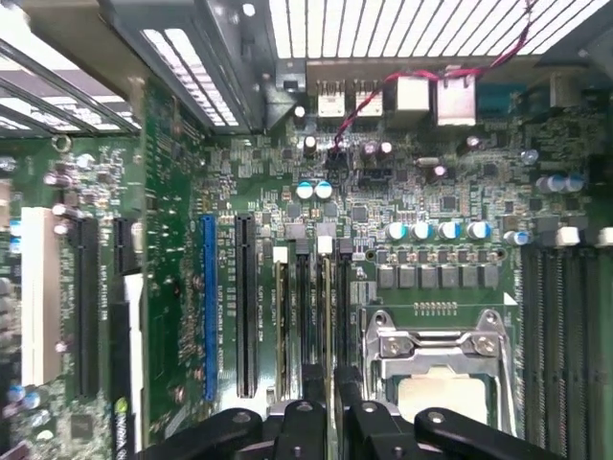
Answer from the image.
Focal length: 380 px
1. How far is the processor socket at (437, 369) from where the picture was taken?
0.186 m
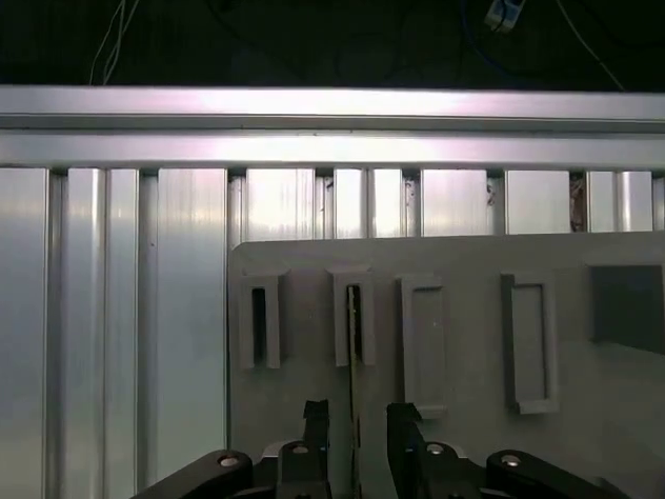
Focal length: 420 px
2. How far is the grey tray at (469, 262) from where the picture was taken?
0.184 m
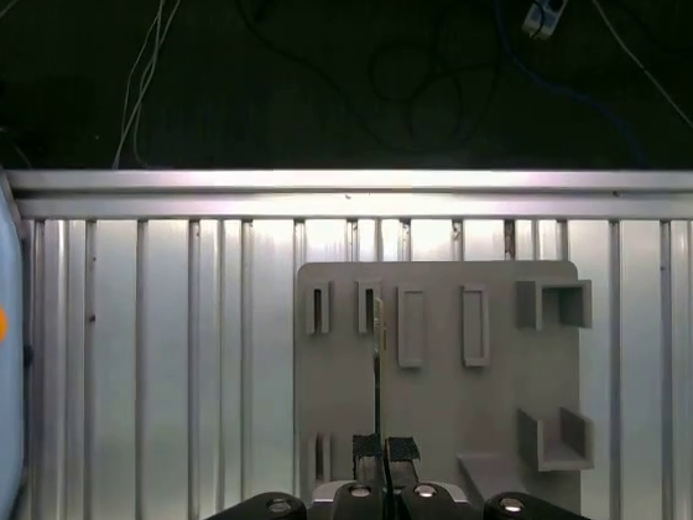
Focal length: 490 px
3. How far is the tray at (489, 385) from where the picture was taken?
0.358 m
